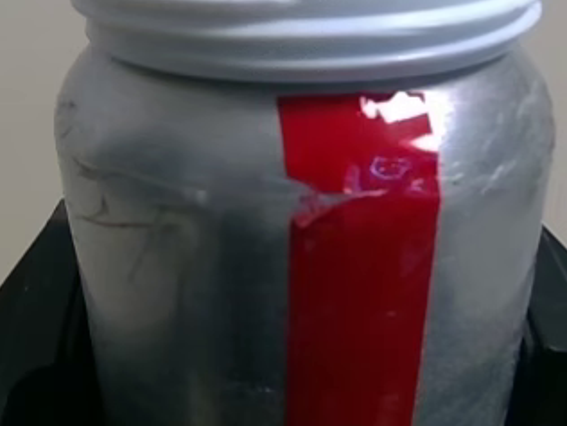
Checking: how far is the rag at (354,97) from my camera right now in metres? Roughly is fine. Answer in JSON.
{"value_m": null}
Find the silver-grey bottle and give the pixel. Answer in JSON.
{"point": [307, 218]}
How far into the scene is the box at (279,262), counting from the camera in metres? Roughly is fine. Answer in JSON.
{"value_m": null}
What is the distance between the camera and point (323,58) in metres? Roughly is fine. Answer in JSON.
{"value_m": 0.06}
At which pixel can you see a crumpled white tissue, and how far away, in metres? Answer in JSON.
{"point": null, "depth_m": null}
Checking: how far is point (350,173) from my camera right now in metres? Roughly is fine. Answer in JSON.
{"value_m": 0.06}
